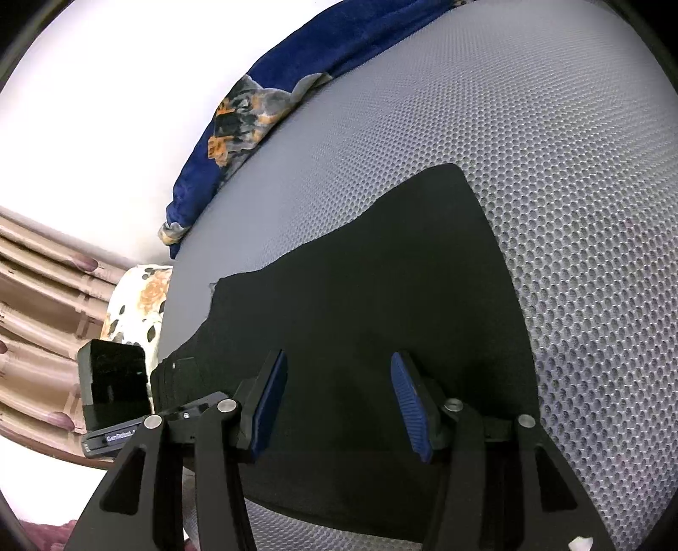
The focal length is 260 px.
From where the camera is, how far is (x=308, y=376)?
0.168 metres

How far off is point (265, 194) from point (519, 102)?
1.067 ft

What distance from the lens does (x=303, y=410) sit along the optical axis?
0.526 feet

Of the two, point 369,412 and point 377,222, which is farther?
point 377,222

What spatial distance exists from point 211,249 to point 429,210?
423 millimetres

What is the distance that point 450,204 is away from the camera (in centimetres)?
13.8

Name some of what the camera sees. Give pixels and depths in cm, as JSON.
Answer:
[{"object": "blue patterned blanket", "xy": [263, 98], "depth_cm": 34.9}]

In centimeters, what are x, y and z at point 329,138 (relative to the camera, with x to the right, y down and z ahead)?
(-1.3, -17.7, 27.4)

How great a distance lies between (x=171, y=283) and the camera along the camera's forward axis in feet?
2.155

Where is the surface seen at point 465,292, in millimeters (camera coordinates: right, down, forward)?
(62, 2, 119)

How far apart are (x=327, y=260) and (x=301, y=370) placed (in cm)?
8.1

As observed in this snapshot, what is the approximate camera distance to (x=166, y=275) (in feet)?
2.464

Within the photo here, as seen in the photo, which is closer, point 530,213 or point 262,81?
point 530,213

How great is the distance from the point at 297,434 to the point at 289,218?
21.2 cm

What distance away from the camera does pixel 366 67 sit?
0.929ft

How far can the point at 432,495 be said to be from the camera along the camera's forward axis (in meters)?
0.090

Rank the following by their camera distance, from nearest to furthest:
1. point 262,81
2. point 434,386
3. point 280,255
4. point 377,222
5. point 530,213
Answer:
1. point 434,386
2. point 530,213
3. point 377,222
4. point 280,255
5. point 262,81

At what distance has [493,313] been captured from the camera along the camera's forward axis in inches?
4.18
